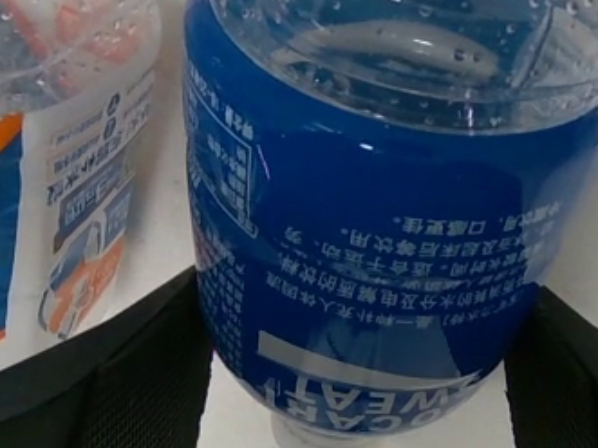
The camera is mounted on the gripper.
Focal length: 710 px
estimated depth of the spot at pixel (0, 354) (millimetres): 142
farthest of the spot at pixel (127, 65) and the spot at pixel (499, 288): spot at pixel (127, 65)
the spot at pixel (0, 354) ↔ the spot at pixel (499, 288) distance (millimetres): 96
